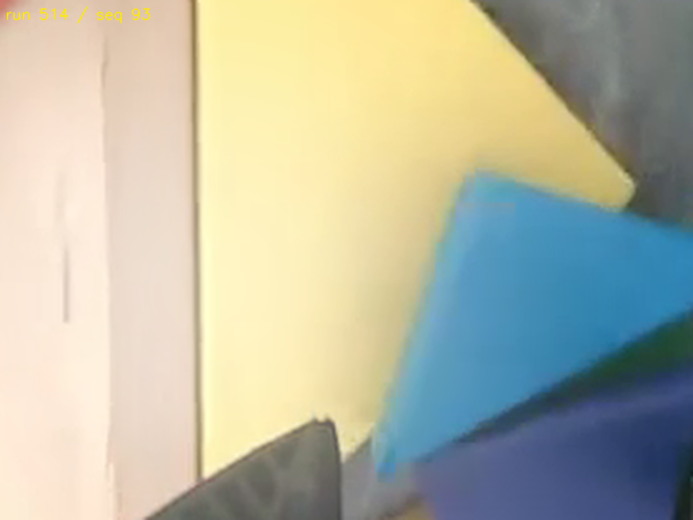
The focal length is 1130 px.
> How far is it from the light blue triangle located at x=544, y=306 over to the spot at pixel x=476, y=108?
1.0 inches.
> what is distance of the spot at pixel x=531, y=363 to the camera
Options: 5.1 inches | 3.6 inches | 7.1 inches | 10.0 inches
5.1 inches
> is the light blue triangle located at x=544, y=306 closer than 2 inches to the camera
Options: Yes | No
No
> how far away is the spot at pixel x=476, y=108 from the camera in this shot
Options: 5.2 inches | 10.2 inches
5.2 inches
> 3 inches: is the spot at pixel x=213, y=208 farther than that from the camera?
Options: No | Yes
Yes
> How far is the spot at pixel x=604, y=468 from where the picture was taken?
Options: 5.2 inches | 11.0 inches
5.2 inches
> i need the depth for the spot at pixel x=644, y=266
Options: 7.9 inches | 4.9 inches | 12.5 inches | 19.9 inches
4.9 inches
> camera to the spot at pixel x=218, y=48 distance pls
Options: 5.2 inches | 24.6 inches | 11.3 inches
5.2 inches
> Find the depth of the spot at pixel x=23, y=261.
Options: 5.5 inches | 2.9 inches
5.5 inches
